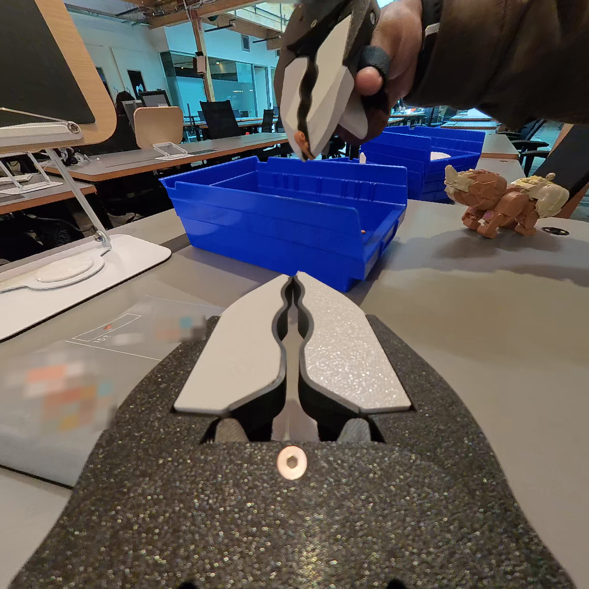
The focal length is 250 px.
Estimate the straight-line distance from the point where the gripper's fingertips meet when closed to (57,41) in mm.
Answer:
454

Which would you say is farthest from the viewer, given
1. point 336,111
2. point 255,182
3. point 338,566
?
point 255,182

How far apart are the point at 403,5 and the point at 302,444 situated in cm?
32.6

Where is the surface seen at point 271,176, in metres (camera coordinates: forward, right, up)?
(0.469, -0.045, 0.224)

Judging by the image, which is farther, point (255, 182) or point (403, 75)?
point (255, 182)

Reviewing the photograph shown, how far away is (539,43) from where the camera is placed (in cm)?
21.8

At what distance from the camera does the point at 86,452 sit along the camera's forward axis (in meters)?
0.133

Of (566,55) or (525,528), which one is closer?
(525,528)

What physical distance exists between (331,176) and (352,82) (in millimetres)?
248

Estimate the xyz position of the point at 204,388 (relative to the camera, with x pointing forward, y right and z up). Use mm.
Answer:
(68, -25, -26)

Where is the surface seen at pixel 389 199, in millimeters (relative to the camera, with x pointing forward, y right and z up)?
(387, 149, 149)

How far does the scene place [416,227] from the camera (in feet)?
1.443

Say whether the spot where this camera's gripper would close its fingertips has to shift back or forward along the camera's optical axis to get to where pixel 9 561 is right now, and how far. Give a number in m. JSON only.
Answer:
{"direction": "back", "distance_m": 0.037}

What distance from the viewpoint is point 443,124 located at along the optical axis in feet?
13.681

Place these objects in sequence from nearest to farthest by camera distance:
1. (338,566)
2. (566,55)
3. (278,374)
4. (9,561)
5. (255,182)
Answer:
(338,566), (278,374), (9,561), (566,55), (255,182)

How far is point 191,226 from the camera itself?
36.4 centimetres

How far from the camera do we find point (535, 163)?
2.369 m

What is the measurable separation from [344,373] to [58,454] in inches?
6.68

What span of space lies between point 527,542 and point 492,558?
10mm

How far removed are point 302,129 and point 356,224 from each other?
0.292ft

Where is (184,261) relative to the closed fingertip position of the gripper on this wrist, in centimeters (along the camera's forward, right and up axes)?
(21.8, -16.1, 3.9)

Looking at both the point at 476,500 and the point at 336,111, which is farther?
the point at 336,111

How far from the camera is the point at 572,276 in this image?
0.308 metres

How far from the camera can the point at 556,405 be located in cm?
17.9

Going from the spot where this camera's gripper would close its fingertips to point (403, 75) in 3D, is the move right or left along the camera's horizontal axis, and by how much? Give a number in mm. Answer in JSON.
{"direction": "right", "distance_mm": 106}

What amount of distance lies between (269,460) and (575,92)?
407 mm

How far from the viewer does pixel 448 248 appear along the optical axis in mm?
377
